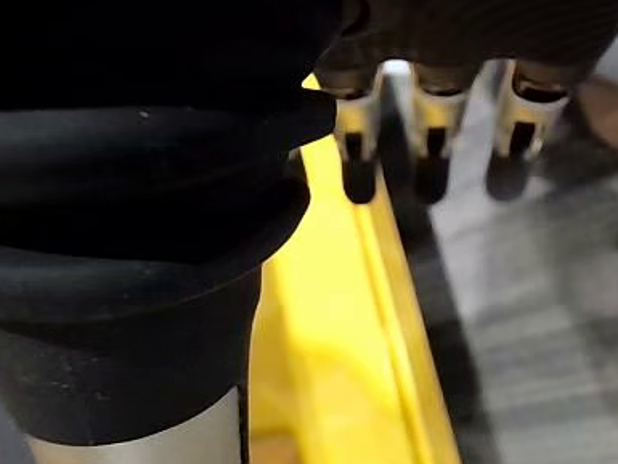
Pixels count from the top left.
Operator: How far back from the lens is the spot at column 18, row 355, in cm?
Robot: about 6.6 centimeters
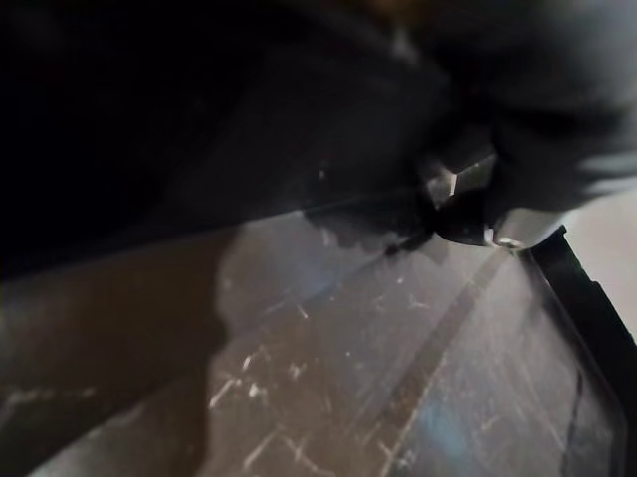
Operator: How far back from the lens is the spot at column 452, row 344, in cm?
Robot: about 8.9 centimeters
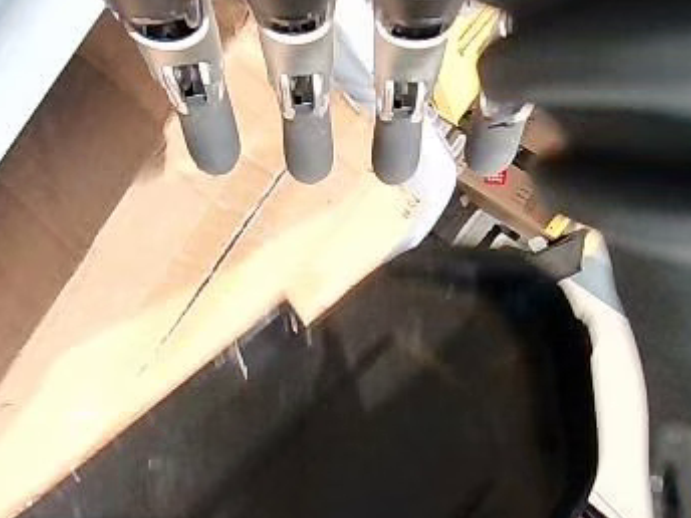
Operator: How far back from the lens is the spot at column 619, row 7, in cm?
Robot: about 5.2 centimeters
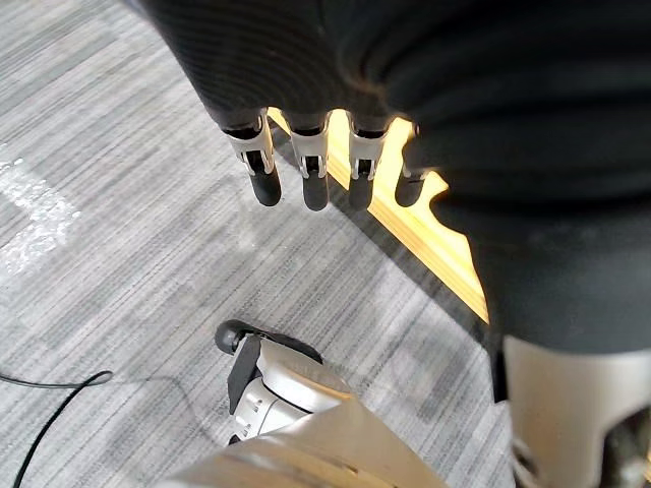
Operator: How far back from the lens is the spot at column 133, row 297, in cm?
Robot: about 52.3 centimeters
